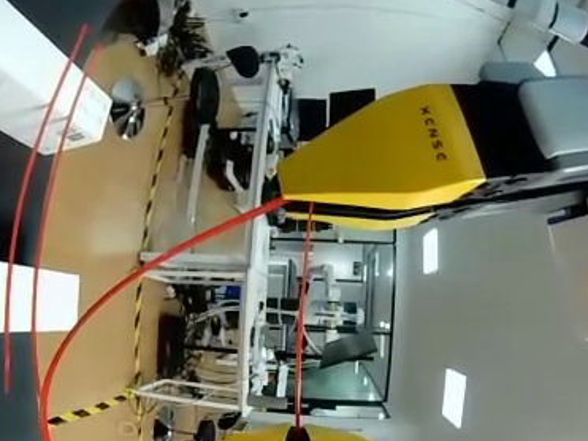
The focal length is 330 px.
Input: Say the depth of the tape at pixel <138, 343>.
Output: 180.5cm
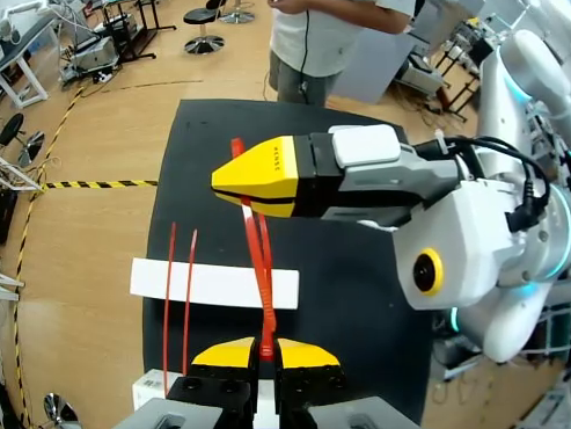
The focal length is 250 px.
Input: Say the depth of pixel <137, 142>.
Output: 137.1cm
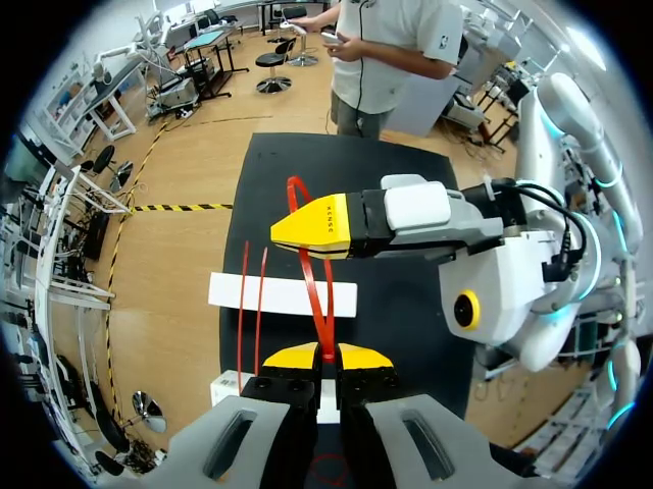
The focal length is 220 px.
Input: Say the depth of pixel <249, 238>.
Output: 50.3cm
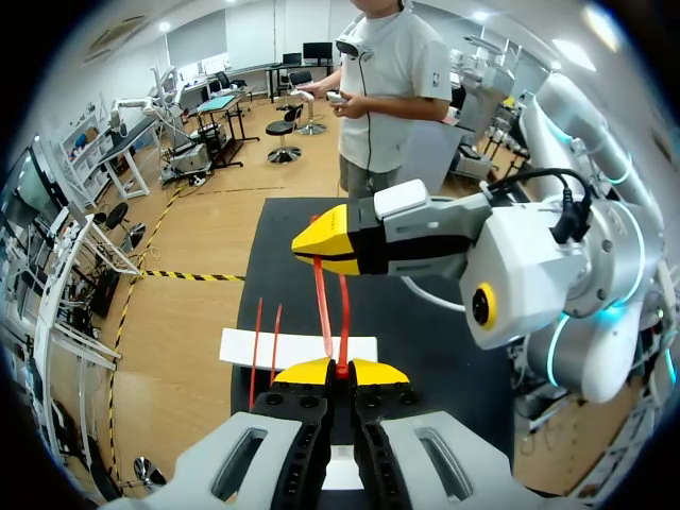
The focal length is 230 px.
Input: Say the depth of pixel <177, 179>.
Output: 196.0cm
